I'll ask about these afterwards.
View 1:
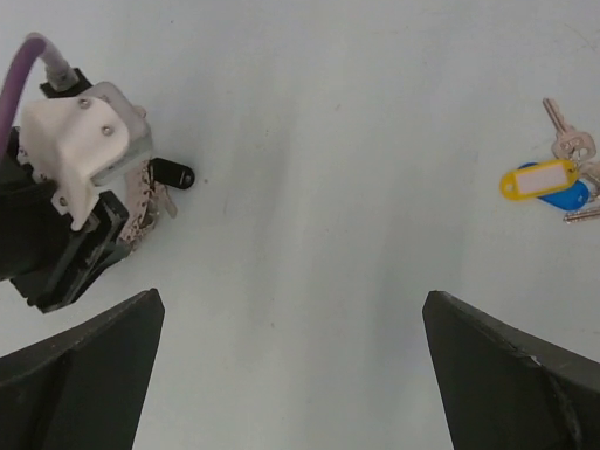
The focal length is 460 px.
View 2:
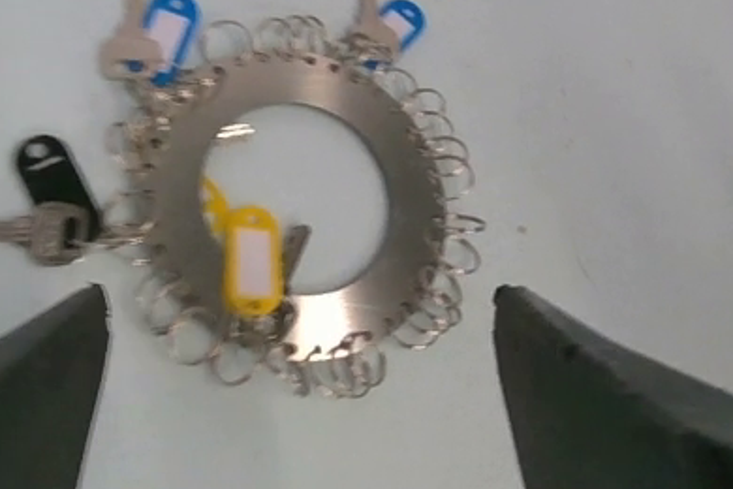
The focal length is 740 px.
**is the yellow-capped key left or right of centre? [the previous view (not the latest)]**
right

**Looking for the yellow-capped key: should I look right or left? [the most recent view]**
left

